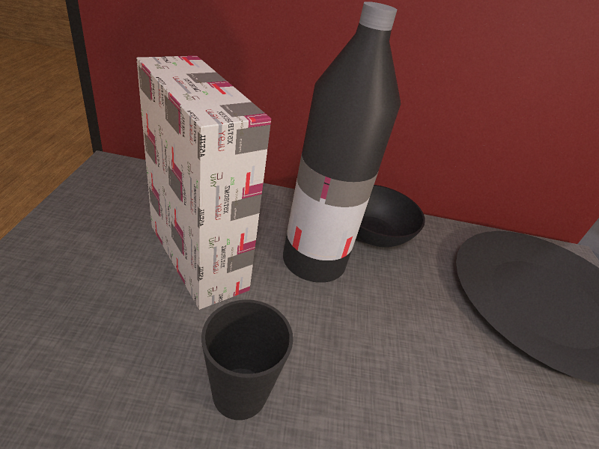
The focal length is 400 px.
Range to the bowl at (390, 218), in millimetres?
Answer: The camera is 626 millimeters from the bowl at (390, 218).
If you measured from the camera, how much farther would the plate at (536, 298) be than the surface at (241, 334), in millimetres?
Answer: Roughly 179 millimeters farther from the camera.
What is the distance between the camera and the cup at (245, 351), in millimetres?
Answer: Close to 381 millimeters.
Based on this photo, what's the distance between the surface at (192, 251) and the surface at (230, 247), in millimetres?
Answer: I get 40 millimeters.
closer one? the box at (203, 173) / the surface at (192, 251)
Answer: Pretty sure it's the box at (203, 173).
